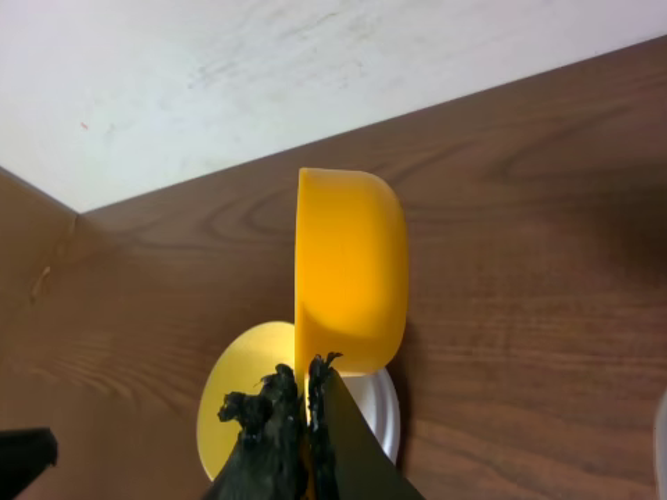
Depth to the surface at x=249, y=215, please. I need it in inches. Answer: The camera is 23 inches from the surface at x=249, y=215.
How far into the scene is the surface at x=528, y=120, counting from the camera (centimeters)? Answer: 41 centimeters or so.
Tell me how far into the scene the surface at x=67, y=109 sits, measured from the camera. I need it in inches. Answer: About 25 inches from the camera.
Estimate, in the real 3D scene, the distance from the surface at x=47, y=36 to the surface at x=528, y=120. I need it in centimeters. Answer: Close to 55 centimeters.
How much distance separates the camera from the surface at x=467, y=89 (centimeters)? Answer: I'd say 46 centimeters.
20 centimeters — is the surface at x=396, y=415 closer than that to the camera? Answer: No.
